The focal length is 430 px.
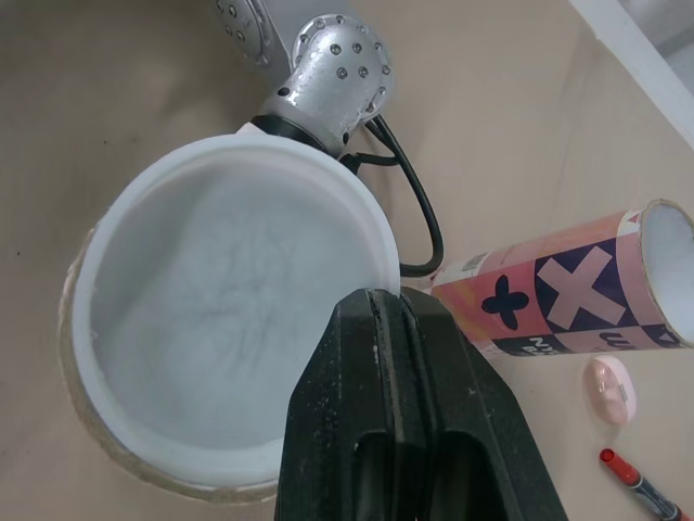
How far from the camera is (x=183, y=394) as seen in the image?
3.94 inches

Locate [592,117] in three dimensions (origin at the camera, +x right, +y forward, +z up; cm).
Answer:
(26.9, 46.2, 15.9)

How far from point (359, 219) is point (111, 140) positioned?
17.8cm

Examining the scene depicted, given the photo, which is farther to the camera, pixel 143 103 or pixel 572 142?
pixel 572 142

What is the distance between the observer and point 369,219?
106 millimetres

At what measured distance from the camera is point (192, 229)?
0.104m

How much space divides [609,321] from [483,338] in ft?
0.258

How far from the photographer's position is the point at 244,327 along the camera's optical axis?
0.112m

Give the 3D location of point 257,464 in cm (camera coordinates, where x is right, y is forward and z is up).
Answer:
(-2.0, 9.5, -4.5)

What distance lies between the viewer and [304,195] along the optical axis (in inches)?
4.18

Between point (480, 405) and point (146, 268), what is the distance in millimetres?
78

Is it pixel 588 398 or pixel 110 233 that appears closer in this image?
pixel 110 233

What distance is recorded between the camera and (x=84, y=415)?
0.083 metres

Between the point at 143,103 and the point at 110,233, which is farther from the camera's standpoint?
the point at 143,103

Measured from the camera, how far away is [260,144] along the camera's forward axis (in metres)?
0.097

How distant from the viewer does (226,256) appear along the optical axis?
110 mm

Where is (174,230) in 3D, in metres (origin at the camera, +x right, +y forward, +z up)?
(-0.041, 0.101, 0.008)

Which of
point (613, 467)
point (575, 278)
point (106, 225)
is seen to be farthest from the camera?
point (613, 467)

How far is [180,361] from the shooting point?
0.337 feet

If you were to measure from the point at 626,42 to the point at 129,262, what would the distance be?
68.8 centimetres

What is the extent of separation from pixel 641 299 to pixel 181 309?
0.585 ft

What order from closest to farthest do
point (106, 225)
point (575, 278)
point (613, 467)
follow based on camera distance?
1. point (106, 225)
2. point (575, 278)
3. point (613, 467)

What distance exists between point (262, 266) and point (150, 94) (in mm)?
177
